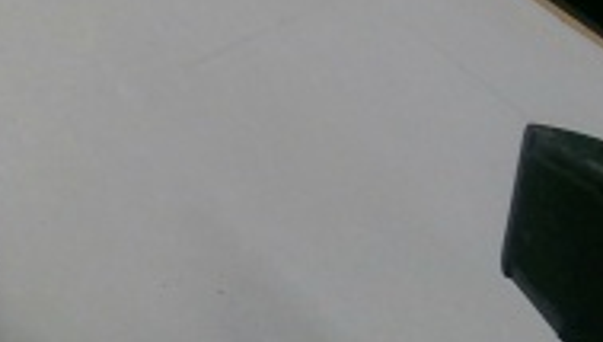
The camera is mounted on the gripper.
Question: Camera-wise, point <138, 266> or point <218, 94>, which is closer?
Answer: point <138, 266>

Question: Let me know the depth of point <572, 327>. (in mm) Just the number.
Answer: 97

Question: Is point <256, 279> less than 70 mm out from the lens? Write 1 for yes and 0 for no.
Answer: 0

